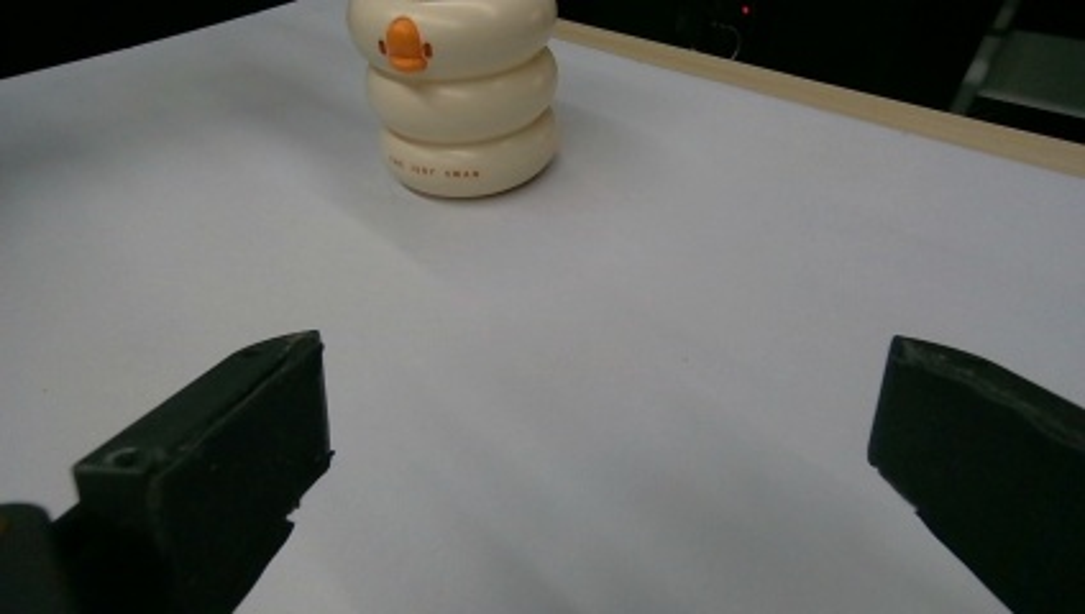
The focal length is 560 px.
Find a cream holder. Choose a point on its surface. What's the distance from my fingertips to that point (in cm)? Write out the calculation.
Where the fingertips would meet: at (586, 339), depth ≈ 11.2 cm
Cream holder: at (461, 78), depth ≈ 25.7 cm
Forward = object depth - fingertip depth = 25.7 - 11.2 = 14.5 cm
Right of the fingertips ≈ -4.6 cm
Down from the fingertips ≈ -11.3 cm
Total distance = √(forward² + right² + down²) = √(14.5² + (-4.6)² + (-11.3)²) = 18.9 cm
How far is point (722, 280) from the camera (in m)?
0.25
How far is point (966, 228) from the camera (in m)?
0.27
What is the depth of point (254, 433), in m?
0.07
